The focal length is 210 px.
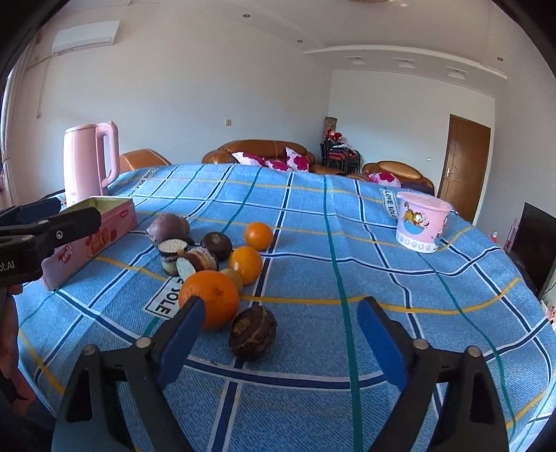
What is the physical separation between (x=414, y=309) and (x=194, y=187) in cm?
46.3

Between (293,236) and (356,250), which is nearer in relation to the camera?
(356,250)

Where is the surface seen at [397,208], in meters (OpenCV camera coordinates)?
(0.262, -0.069, 0.424)

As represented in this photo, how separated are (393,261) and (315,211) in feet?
0.601

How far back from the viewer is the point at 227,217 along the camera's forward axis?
349mm

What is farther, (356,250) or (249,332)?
(356,250)

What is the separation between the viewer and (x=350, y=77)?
11.119 feet

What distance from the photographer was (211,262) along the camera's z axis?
0.195 m

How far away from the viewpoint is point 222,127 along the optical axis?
98.94 inches

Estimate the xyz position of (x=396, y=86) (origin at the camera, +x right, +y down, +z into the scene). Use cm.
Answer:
(226.2, -299.1, 289.6)

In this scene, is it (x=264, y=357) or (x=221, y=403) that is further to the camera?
(x=264, y=357)

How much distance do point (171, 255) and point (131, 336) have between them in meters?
0.091

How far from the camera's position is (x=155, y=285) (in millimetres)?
183

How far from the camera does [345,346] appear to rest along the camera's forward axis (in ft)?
0.461

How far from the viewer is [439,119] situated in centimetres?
264.0

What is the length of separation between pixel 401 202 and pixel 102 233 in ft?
1.525

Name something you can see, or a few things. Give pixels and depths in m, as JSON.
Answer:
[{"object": "dark wrinkled fruit", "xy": [253, 333], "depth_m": 0.120}, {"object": "pink lidded cup", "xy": [422, 226], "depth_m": 0.282}]

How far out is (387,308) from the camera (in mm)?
178
